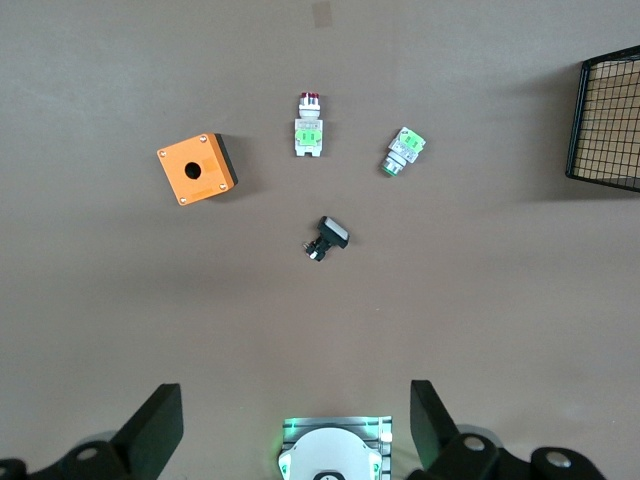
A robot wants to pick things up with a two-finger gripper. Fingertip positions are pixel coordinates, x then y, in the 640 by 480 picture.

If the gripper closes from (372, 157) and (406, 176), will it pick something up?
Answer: Yes

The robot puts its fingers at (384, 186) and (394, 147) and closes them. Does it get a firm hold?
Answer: No

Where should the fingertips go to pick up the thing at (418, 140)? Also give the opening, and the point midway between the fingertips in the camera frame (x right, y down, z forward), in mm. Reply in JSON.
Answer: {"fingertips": [[382, 142], [417, 163]], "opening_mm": 58, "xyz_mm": [109, -129, 547]}

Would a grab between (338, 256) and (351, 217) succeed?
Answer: Yes

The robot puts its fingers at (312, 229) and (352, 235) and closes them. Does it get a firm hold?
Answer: Yes

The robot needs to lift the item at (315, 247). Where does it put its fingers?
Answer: [[312, 219], [346, 249]]

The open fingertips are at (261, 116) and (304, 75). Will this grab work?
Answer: No

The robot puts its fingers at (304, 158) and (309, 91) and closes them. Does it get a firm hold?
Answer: Yes

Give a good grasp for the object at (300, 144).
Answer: [[289, 124], [329, 125]]

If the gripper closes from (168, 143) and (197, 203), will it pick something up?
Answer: Yes

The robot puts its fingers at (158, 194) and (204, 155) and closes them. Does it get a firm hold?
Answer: No

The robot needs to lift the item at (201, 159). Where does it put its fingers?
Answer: [[181, 139], [218, 197]]

